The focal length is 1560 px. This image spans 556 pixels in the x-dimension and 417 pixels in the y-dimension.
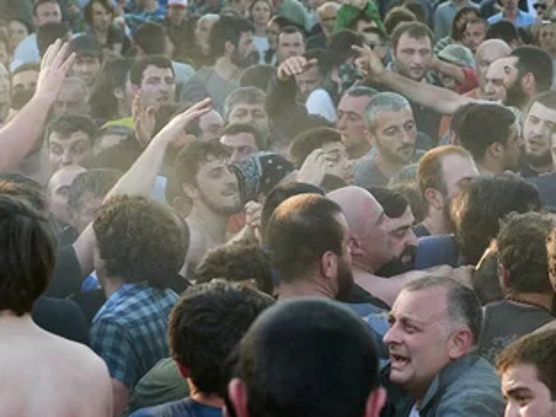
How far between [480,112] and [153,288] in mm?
3087

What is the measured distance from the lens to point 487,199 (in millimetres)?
5978

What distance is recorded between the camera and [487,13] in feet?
53.2

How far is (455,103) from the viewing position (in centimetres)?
1020

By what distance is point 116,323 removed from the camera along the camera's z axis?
16.6 feet

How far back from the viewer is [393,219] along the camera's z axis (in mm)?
6023

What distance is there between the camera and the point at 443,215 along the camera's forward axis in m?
6.81

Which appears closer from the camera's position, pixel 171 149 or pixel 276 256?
pixel 276 256

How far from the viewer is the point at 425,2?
1782cm

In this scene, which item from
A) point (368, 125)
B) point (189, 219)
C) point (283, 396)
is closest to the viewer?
point (283, 396)

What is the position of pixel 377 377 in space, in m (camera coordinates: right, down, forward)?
(0.17, 0.28, 2.60)

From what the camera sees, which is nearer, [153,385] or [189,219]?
[153,385]

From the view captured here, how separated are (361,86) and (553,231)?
485 centimetres

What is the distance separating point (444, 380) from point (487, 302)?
1068mm

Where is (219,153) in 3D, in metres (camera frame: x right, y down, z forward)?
(-0.26, -0.24, 6.89)

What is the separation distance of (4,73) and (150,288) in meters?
5.61

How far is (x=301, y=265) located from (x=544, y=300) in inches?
32.0

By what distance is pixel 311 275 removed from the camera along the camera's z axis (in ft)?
16.9

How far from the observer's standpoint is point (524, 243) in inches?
199

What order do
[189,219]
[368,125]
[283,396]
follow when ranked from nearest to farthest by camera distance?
[283,396] → [189,219] → [368,125]

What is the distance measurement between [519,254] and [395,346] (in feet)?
2.39

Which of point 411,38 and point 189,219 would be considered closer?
point 189,219

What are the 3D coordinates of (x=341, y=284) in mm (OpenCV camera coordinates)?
(214, 256, 5221)
